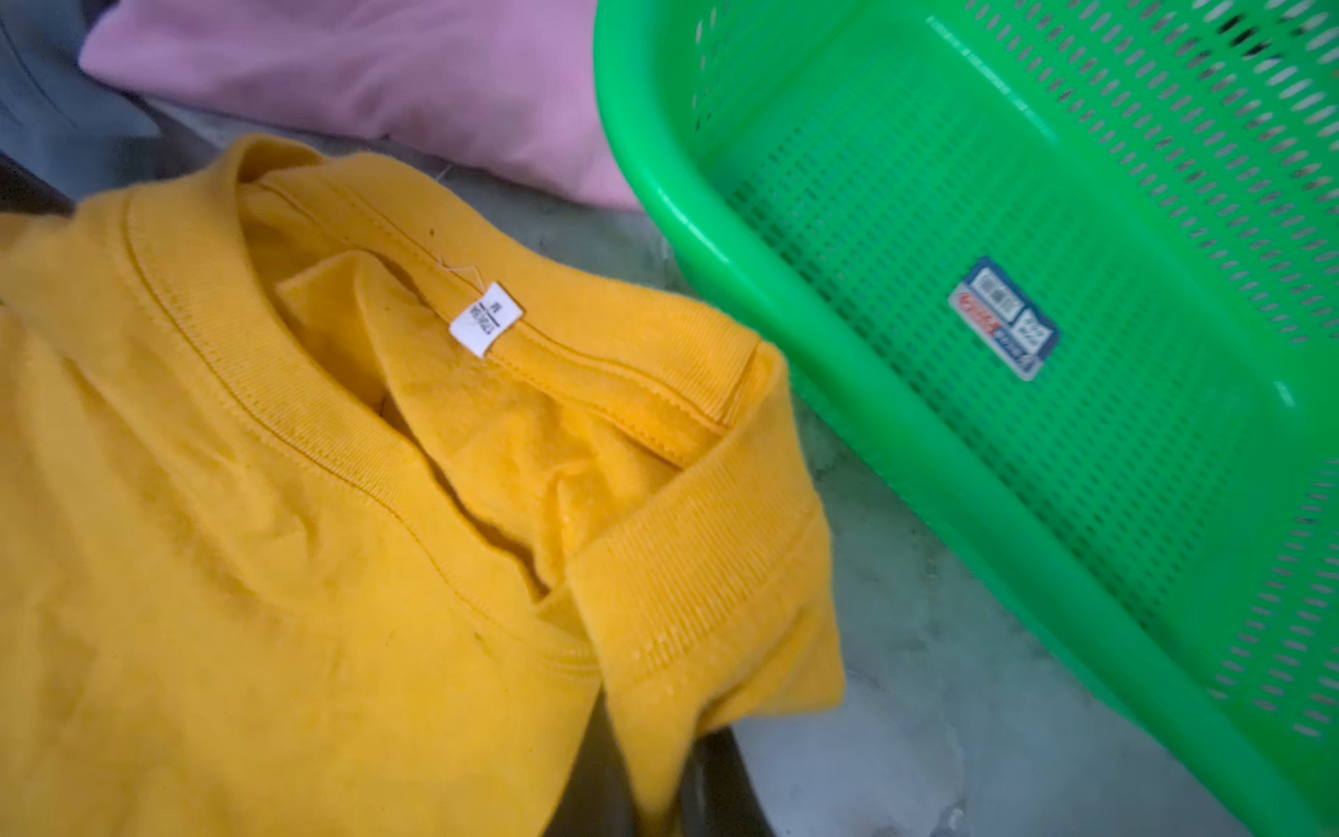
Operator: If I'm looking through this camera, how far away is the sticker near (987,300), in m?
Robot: 0.232
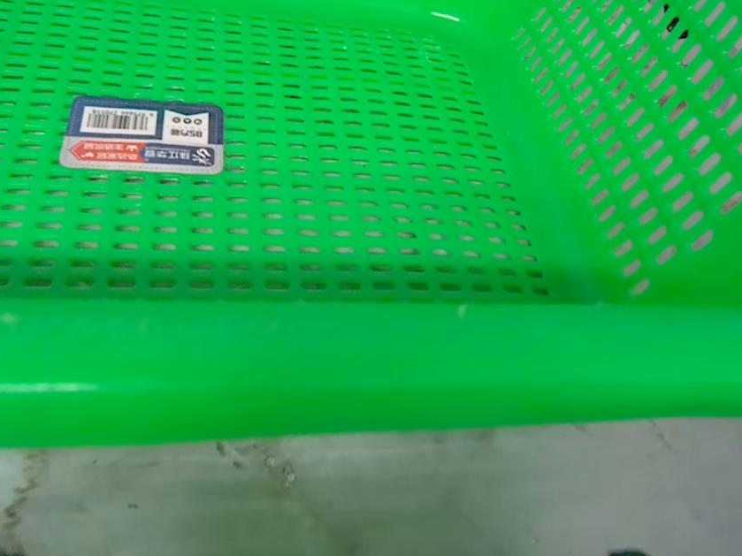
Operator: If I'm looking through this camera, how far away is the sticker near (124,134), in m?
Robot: 0.214
